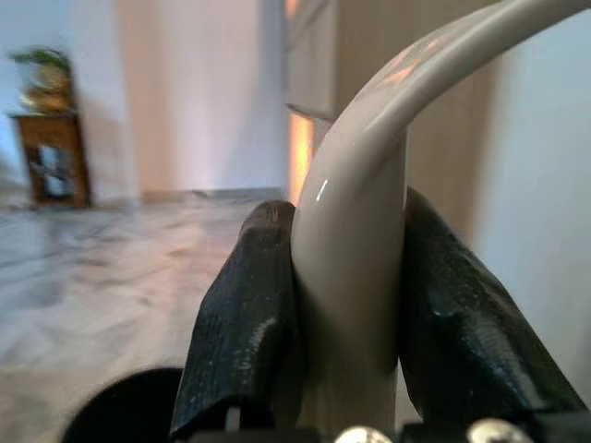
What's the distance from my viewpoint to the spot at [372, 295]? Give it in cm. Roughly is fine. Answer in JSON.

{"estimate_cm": 6}

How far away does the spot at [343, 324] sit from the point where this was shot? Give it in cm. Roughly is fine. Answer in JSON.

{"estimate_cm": 7}

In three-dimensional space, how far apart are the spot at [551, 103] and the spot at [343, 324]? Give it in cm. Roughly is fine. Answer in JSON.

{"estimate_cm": 99}

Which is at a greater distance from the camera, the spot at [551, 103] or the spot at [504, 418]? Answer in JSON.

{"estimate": "spot at [551, 103]"}

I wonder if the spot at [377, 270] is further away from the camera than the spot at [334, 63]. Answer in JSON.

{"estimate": false}

